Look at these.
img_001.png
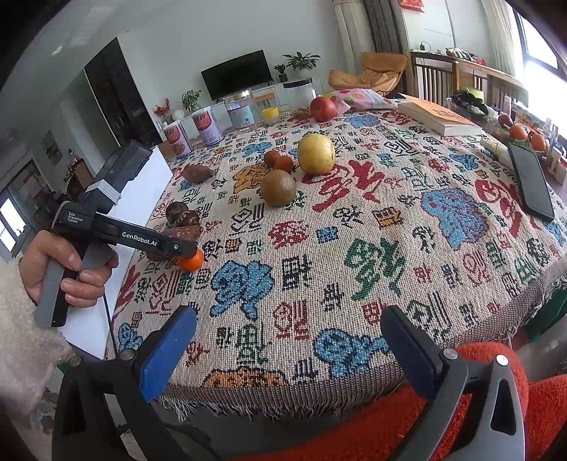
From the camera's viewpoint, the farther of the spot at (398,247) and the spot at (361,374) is the spot at (398,247).
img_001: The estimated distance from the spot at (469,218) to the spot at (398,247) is 0.11 metres.
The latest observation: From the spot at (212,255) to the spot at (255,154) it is 0.27 metres.
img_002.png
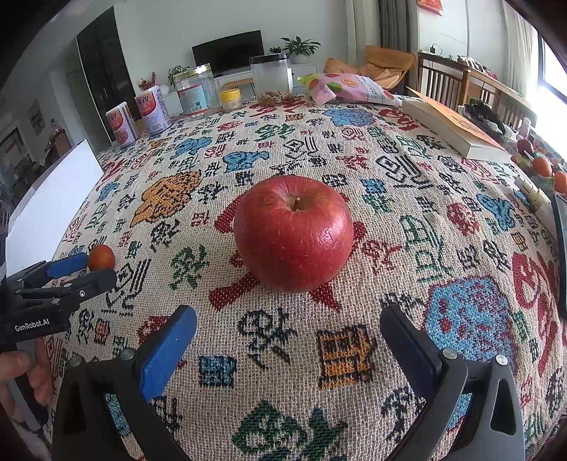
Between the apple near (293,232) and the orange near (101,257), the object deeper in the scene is the orange.
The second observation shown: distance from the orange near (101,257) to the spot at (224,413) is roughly 0.17 metres
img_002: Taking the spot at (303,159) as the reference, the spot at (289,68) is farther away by 0.11 metres.
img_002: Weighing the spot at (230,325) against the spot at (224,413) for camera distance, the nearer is the spot at (224,413).
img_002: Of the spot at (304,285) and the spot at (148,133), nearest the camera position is the spot at (304,285).
